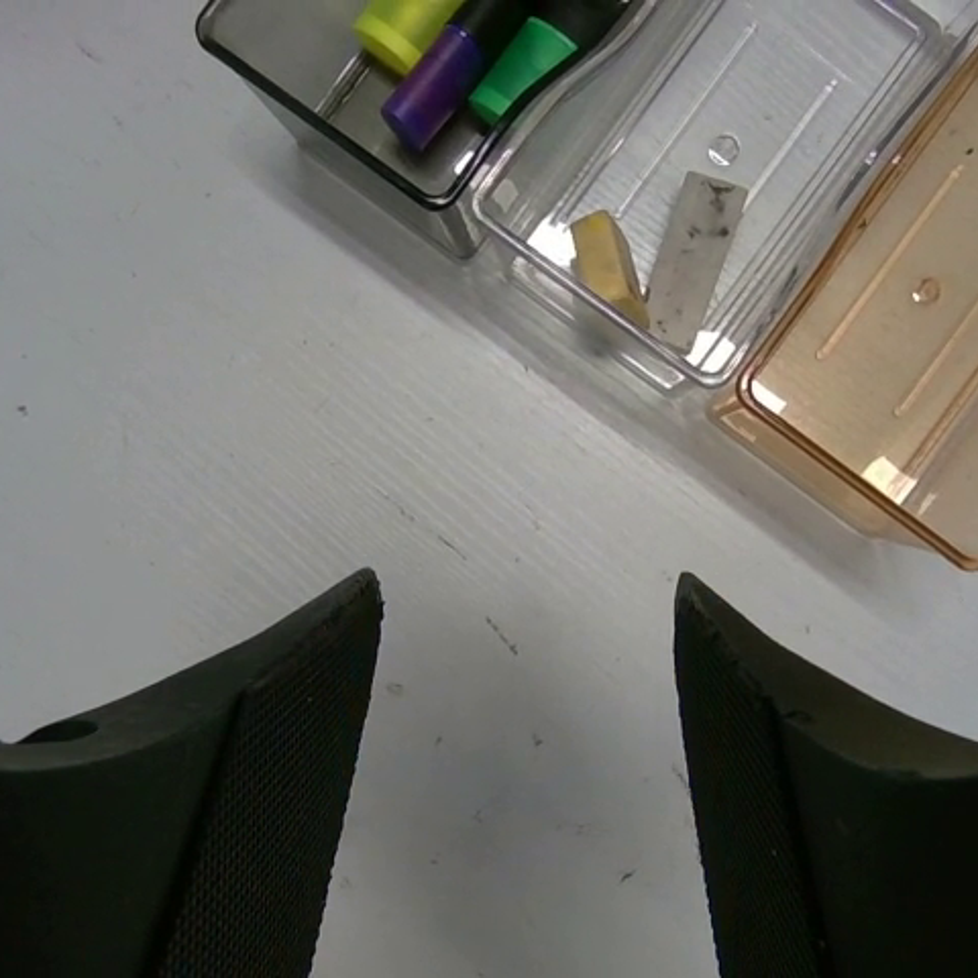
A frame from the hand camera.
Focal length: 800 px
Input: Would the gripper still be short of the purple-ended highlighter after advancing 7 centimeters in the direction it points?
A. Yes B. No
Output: A.
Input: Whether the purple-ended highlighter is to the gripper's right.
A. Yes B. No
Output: B.
